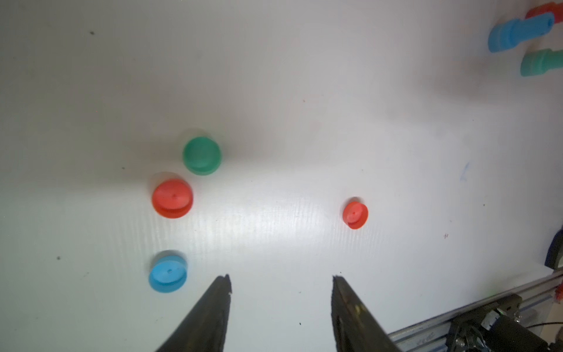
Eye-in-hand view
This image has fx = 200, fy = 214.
Question: Reading the image line by line, starting at the top like a page of text, which of the blue cap at (169, 274) or the green cap at (202, 152) comes later?
Answer: the blue cap

Question: Is the horizontal gap from the blue cap at (169, 274) to the left edge bigger than half the image width?
Answer: no

